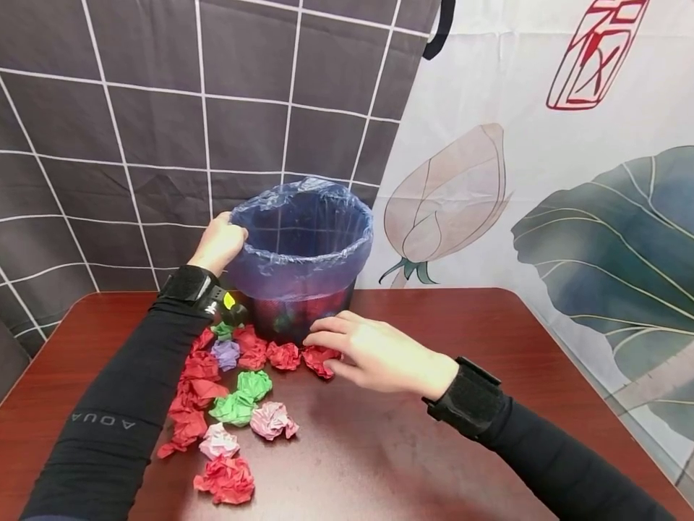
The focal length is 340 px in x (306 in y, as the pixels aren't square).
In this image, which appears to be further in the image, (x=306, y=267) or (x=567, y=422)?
(x=567, y=422)

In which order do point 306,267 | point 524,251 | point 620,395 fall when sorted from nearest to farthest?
point 306,267 → point 620,395 → point 524,251

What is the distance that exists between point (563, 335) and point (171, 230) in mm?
835

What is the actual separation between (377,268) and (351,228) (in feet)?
0.616

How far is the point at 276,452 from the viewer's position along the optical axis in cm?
49.0

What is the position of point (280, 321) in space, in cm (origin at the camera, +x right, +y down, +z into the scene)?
(-11.7, 11.8, 58.5)

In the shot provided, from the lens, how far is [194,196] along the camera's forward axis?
57.3 centimetres

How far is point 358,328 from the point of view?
0.400m

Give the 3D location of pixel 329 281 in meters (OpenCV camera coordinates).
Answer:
(-0.026, 0.035, 0.506)

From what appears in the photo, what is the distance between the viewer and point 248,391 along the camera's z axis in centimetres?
52.0

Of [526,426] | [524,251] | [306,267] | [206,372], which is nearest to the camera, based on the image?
[526,426]

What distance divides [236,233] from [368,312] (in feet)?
1.314

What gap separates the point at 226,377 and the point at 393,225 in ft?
1.481

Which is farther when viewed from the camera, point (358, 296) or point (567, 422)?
point (358, 296)

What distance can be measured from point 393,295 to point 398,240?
0.531 feet

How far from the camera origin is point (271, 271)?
46.1 cm

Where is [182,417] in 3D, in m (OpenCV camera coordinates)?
(-0.239, 0.253, 0.477)

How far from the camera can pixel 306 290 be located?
0.504 m

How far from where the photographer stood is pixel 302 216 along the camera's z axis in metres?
0.645

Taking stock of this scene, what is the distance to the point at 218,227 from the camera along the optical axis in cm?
45.3

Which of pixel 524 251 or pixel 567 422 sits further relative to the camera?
pixel 524 251

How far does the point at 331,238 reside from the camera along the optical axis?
2.220ft

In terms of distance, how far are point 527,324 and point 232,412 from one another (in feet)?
2.052
